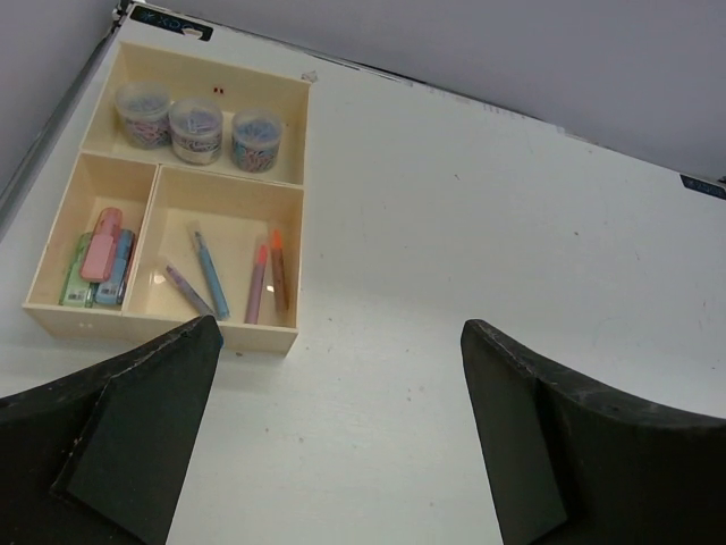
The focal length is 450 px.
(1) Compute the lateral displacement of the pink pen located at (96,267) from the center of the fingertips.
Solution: left by 0.244 meters
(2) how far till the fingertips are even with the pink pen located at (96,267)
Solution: ~0.193 meters
